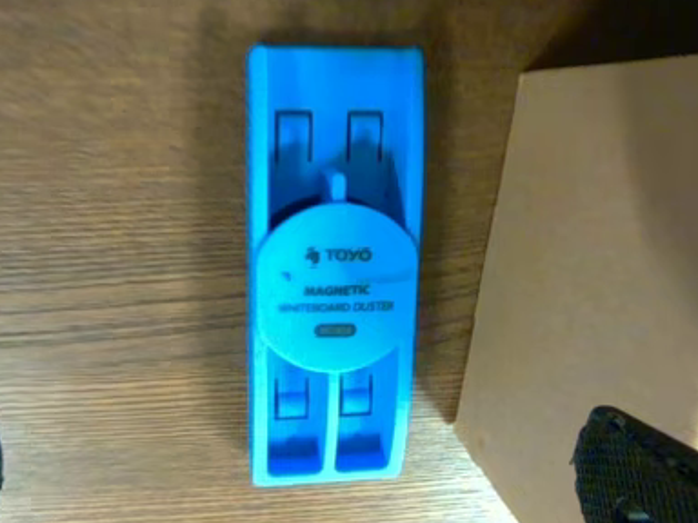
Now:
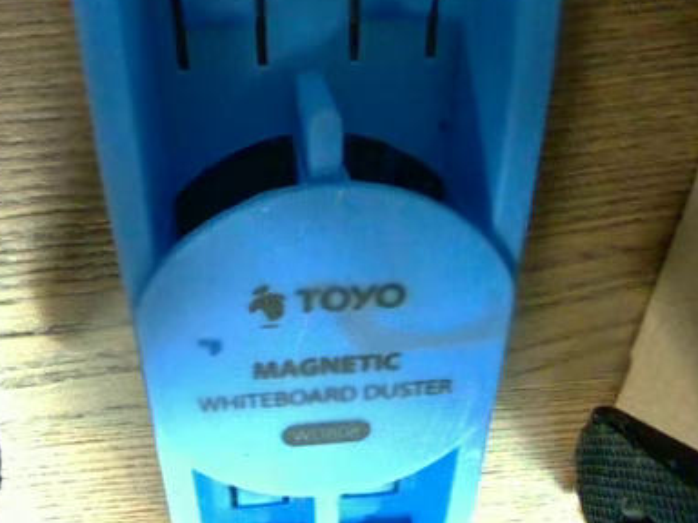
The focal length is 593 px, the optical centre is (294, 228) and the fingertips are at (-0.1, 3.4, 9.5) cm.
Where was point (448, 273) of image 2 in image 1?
[389, 245]
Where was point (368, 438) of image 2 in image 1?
[355, 335]
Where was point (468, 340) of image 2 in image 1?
[400, 281]
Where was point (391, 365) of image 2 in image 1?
[366, 292]
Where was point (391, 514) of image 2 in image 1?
[369, 433]
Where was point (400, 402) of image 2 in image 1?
[370, 313]
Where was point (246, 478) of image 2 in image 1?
[296, 356]
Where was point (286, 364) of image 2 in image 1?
[318, 288]
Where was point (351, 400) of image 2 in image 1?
[347, 310]
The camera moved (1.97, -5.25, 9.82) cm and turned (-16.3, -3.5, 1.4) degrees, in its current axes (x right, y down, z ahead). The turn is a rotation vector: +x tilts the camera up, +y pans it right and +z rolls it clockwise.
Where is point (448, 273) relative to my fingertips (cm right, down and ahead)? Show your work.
Match in image 1: (389, 245)
Lens distortion: small
With the camera's turn undone = (389, 245) rotated by (16.3, 3.5, -1.4) degrees = (429, 69)
Shift in y = 69 - 273 = -204 px
Pixels from centre = 69 - 228 = -159 px
Depth = (focal length · move down - pixels from centre · move ahead) / shift = (593 · (-5.25) - (-159) · 9.82) / (-204) = (-3113.25 - (-1561.38)) / (-204) = -1551.87 / (-204) = 7.6 cm
Right of the camera = (x - centre x) · depth / focal length = (448 - 294) · 7.6 / 593 = 2.0 cm
Down from the camera = (y - centre y) · depth / focal length = (273 - 228) · 7.6 / 593 = 0.6 cm
From the fingertips = (right, down, depth) - fingertips = (2.0, 0.6, 7.6) - (-0.1, 3.4, 9.5) = (2.1, -2.8, -1.9) cm
Between the fingers? no
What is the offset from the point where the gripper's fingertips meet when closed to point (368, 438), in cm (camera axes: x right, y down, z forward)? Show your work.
Match in image 1: (355, 335)
Lens distortion: small
With the camera's turn undone = (355, 335) rotated by (16.3, 3.5, -1.4) degrees = (392, 163)
Shift in y = 163 - 438 = -275 px
Pixels from centre = 163 - 228 = -65 px
Depth = (focal length · move down - pixels from centre · move ahead) / shift = (593 · (-5.25) - (-65) · 9.82) / (-275) = (-3113.25 - (-638.3)) / (-275) = -2474.95 / (-275) = 9.0 cm
Right of the camera = (x - centre x) · depth / focal length = (368 - 294) · 9.0 / 593 = 1.1 cm
Down from the camera = (y - centre y) · depth / focal length = (438 - 228) · 9.0 / 593 = 3.2 cm
From the fingertips = (right, down, depth) - fingertips = (1.1, 3.2, 9.0) - (-0.1, 3.4, 9.5) = (1.2, -0.2, -0.5) cm
Between the fingers? yes
